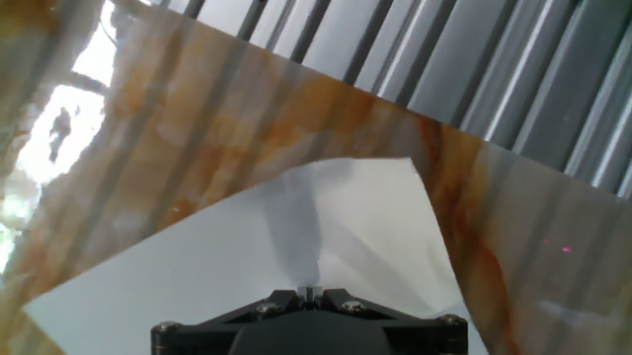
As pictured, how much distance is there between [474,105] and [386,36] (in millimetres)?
78

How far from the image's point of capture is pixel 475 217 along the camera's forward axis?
0.305m

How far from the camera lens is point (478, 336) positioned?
0.953ft

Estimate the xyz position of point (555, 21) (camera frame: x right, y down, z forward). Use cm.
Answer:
(16.6, -10.7, 31.5)

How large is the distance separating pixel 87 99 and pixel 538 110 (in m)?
0.313

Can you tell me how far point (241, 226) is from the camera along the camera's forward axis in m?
0.301

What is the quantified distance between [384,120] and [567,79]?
13.1cm

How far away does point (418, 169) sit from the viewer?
0.307 meters

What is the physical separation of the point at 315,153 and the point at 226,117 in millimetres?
66

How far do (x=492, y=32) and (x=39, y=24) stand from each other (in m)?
0.317

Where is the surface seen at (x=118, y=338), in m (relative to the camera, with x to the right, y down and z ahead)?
(-0.133, 0.110, 0.298)

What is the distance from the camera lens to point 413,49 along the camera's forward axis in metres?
0.314

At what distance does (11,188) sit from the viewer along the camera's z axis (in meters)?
0.307

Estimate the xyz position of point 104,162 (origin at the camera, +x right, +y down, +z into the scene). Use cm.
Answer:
(-14.8, -0.8, 30.8)

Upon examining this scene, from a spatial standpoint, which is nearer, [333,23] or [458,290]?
[458,290]

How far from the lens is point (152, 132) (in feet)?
1.014

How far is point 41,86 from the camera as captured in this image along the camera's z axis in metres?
0.310

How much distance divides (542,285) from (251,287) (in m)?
0.196

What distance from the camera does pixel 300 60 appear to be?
12.32 inches
